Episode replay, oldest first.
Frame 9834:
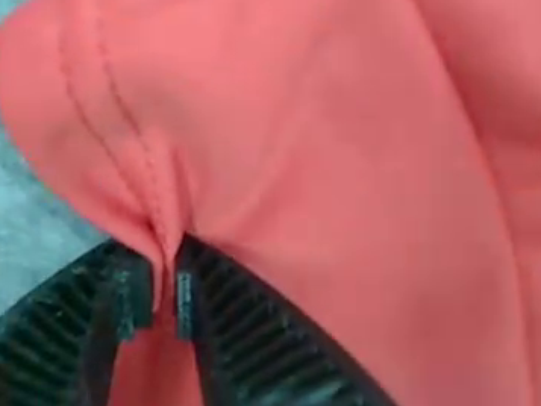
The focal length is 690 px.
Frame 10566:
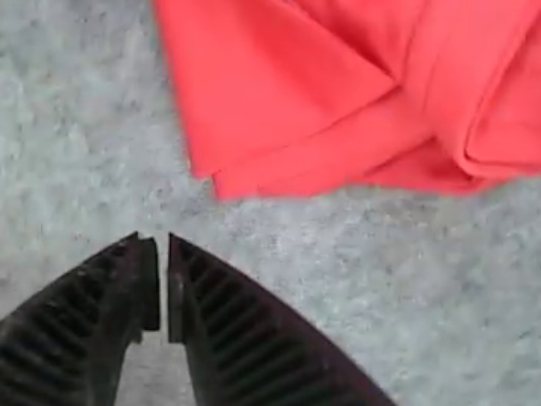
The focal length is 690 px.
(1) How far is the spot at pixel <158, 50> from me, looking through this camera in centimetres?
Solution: around 18.0 centimetres
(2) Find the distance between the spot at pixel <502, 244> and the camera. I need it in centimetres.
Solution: around 21.5 centimetres
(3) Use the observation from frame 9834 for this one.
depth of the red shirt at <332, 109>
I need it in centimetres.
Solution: around 11.2 centimetres
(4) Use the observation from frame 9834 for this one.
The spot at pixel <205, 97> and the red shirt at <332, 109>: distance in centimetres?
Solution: around 2.1 centimetres
